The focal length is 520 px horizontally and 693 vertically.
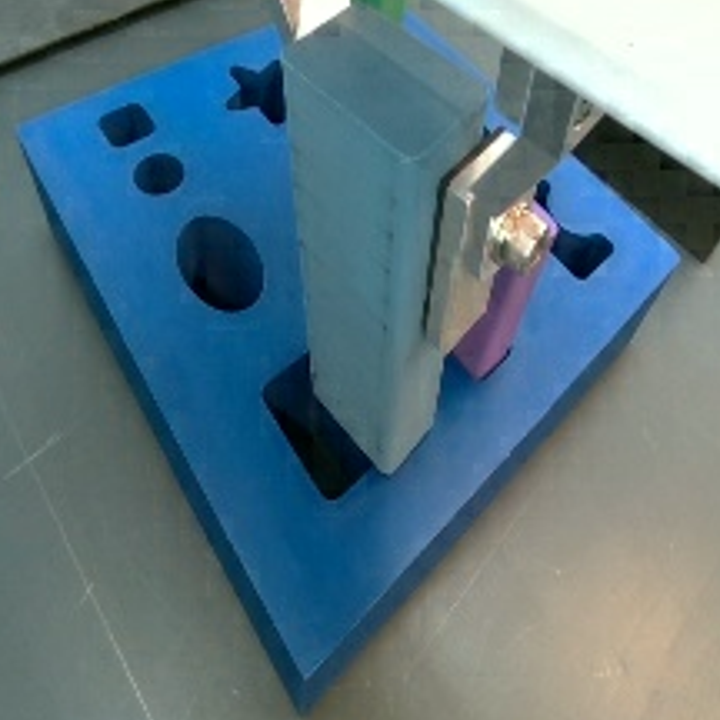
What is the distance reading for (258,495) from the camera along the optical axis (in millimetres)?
174

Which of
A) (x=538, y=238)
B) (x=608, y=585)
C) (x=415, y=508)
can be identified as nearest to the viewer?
(x=538, y=238)

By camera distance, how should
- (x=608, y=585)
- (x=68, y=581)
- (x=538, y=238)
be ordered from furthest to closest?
(x=608, y=585)
(x=68, y=581)
(x=538, y=238)

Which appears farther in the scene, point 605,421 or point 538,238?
point 605,421

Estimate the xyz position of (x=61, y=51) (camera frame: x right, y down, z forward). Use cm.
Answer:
(-20.5, -15.9, 35.3)

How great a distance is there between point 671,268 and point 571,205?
0.171ft

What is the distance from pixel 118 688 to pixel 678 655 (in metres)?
0.223

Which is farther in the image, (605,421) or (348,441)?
(605,421)

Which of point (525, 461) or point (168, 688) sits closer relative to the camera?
point (168, 688)

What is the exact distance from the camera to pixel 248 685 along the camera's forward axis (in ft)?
0.629

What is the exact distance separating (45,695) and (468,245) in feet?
0.610

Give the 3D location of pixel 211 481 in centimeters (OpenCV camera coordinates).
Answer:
(-4.9, 3.0, 17.3)

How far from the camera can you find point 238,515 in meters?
0.170

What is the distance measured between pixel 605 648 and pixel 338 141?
19.2 cm

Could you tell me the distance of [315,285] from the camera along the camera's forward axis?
156mm

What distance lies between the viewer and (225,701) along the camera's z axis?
18.8 cm

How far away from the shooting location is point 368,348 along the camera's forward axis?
15.0 centimetres

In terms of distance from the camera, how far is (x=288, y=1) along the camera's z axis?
124 mm

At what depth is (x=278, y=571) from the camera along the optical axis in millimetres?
163

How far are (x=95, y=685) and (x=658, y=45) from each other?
0.214m

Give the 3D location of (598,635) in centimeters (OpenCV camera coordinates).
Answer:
(10.0, 8.6, 21.7)

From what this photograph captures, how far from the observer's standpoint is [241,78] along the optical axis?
11.28 inches

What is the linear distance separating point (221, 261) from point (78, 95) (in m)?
0.177
